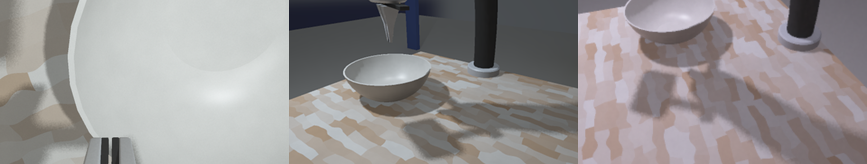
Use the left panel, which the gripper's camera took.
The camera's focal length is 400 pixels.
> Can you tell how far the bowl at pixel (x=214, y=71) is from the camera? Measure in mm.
It's about 277 millimeters away.
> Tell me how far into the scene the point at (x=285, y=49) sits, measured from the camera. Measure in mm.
I'd say 269 millimeters.
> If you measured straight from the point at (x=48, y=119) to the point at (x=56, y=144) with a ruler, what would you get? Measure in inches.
Roughly 1.0 inches in a straight line.
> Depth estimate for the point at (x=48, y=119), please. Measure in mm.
Roughly 293 millimeters from the viewpoint.
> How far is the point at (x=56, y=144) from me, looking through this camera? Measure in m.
About 0.306 meters from the camera.
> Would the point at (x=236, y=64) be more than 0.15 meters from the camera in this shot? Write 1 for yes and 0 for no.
1
